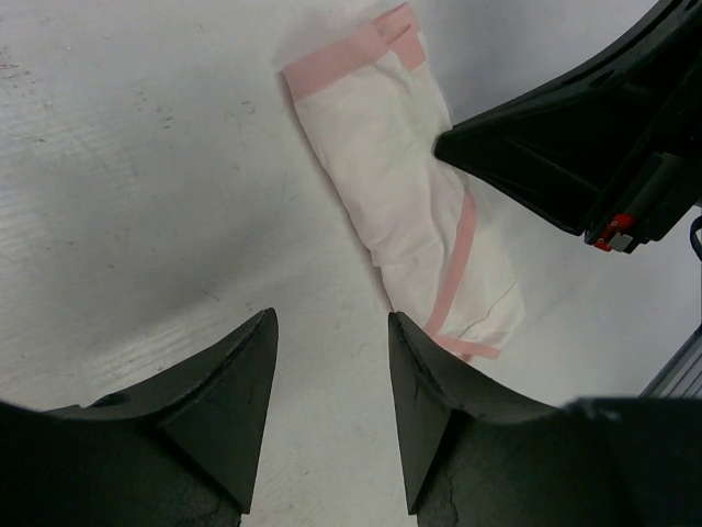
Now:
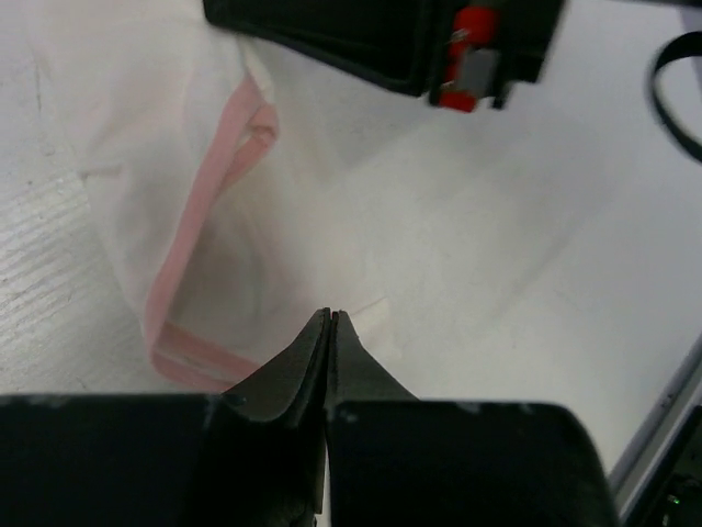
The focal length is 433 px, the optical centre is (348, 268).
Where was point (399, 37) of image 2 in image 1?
moved
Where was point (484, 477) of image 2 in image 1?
on the gripper
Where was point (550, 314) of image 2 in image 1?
[588, 326]
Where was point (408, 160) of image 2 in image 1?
hidden
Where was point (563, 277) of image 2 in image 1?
[600, 303]
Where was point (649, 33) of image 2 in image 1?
hidden
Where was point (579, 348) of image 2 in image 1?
[598, 354]
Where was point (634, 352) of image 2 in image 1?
[625, 367]
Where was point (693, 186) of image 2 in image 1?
[683, 260]
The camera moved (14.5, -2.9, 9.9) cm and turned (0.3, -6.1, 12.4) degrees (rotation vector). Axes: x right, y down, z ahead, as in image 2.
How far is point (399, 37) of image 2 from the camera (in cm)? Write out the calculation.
Match in image 1: it moved, so can't triangulate
Depth by eye ≈ 10.2 cm
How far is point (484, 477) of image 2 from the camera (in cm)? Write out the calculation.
Match in image 1: it moves with the camera, so can't triangulate
Depth by eye ≈ 3.0 cm
